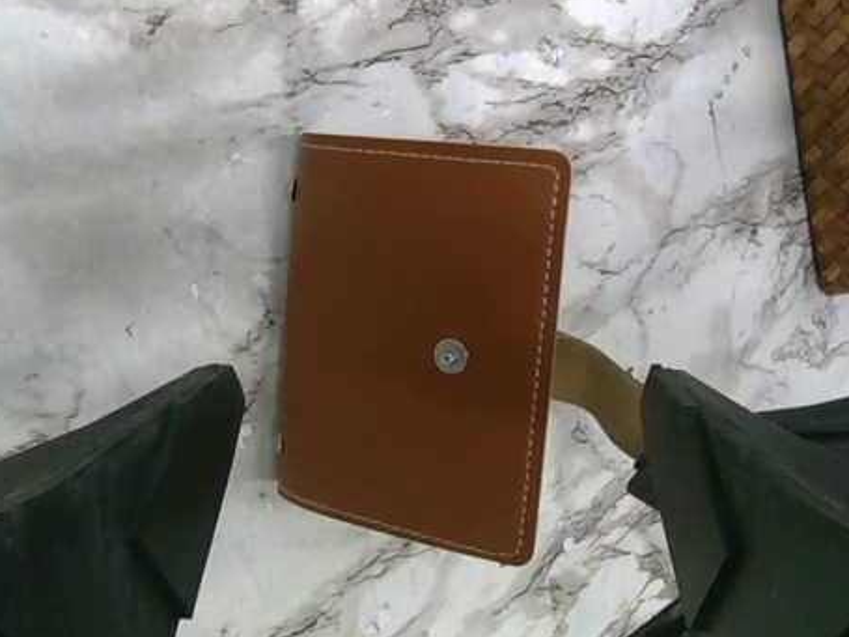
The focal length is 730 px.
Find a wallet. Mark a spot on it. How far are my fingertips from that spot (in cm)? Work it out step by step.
Where the fingertips would meet: at (439, 386), depth ≈ 14.9 cm
Wallet: at (426, 241), depth ≈ 18.3 cm
Ahead = object depth - fingertip depth = 18.3 - 14.9 = 3.4 cm
Right of the fingertips ≈ -0.5 cm
Down from the fingertips ≈ -3.2 cm
Distance = √(ahead² + right² + down²) = √(3.4² + (-0.5)² + (-3.2)²) = 4.7 cm
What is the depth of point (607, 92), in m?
0.275
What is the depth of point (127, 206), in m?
0.179
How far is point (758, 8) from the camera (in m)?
0.324
